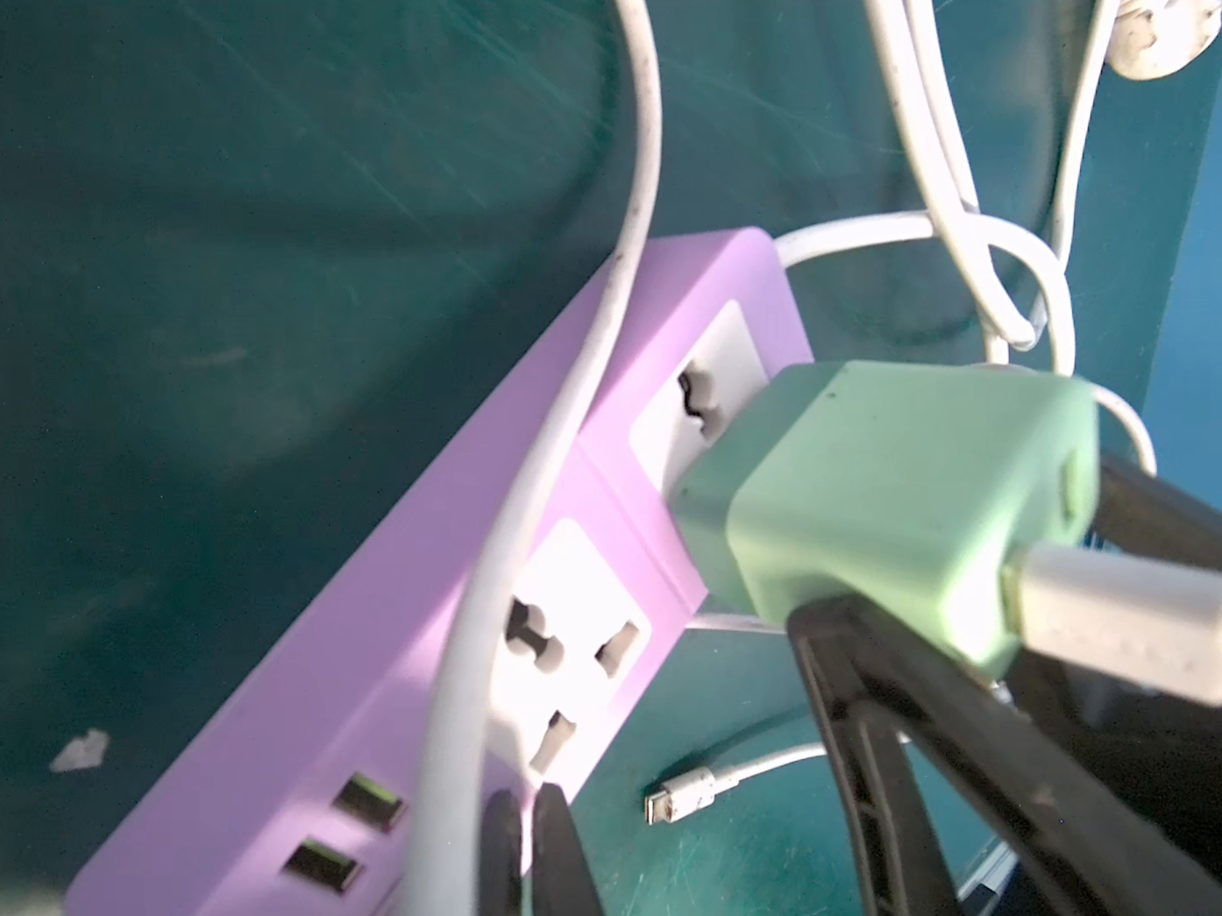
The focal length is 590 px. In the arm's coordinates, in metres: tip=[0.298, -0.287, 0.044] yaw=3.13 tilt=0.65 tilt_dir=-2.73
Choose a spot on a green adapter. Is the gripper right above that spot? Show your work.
Green adapter: pixel (878, 482)
Going straight down, the gripper lands at: (518, 792)
Gap right in the picture ≈ 0.047 m
Gap up in the picture ≈ 0.048 m
Picture right, in the arm's axes = (cos(yaw), sin(yaw)) = (cos(3.13), sin(3.13)) = (-1.000, 0.012)
Picture up, in the arm's axes = (-sin(yaw), cos(yaw)) = (-0.012, -1.000)
Move = gap right × picture right + gap up × picture up = 0.047 × (-1.000, 0.012) + 0.048 × (-0.012, -1.000) = (-0.048, -0.047) m
Target = tip + move = (0.298, -0.287) + (-0.048, -0.047) = (0.250, -0.334) m
Length of the move = √((-0.048)² + (-0.047)²) = 0.067 m
Lined up (within 0.02 m)? 0.067 ≥ 0.02, so no
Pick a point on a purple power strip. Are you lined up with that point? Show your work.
Purple power strip: pixel (182, 881)
Going straight down, the gripper lands at: (518, 792)
Gap right in the picture ≈ -0.048 m
Gap up in the picture ≈ 0.002 m
Picture right, in the arm's axes = (cos(yaw), sin(yaw)) = (cos(3.13), sin(3.13)) = (-1.000, 0.012)
Picture up, in the arm's axes = (-sin(yaw), cos(yaw)) = (-0.012, -1.000)
Move = gap right × picture right + gap up × picture up = -0.048 × (-1.000, 0.012) + 0.002 × (-0.012, -1.000) = (0.048, -0.003) m
Target = tip + move = (0.298, -0.287) + (0.048, -0.003) = (0.346, -0.290) m
Length of the move = √(0.048² + (-0.003)²) = 0.048 m
Lined up (within 0.02 m)? 0.048 ≥ 0.02, so no
